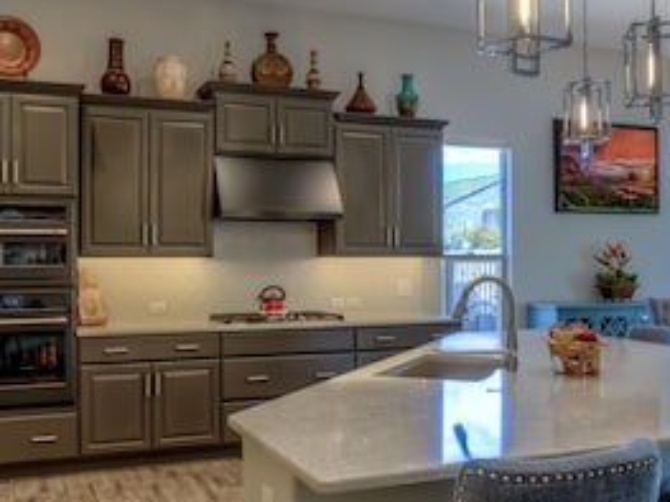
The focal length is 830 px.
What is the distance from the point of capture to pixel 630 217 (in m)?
7.51

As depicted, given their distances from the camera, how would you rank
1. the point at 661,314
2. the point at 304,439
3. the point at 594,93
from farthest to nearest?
the point at 661,314 > the point at 594,93 > the point at 304,439

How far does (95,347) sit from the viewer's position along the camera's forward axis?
5.18 metres

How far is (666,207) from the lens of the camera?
303 inches

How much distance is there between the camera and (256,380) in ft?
18.2

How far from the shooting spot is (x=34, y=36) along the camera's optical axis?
5.46 meters

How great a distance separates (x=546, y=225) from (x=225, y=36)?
315 centimetres

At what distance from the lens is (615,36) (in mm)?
7006

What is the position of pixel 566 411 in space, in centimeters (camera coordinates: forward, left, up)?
(230, -65, -45)

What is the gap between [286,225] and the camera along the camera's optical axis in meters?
6.20

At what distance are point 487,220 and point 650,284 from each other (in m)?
1.79

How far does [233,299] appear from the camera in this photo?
607 centimetres

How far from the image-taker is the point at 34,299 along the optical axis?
510cm

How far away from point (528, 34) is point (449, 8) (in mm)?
3823

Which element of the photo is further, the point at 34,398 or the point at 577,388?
the point at 34,398

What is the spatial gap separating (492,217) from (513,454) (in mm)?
5411

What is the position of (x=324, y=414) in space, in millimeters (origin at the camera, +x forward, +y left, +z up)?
(2270, 24, -443)

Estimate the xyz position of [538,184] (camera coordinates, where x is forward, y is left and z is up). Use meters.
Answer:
(7.16, -1.78, 0.57)

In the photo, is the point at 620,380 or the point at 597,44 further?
the point at 597,44

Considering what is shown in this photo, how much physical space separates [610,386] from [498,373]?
18.2 inches

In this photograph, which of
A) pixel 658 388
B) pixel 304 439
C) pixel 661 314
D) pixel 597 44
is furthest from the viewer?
pixel 597 44

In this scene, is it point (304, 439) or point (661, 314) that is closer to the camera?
point (304, 439)

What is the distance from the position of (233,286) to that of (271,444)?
4174mm
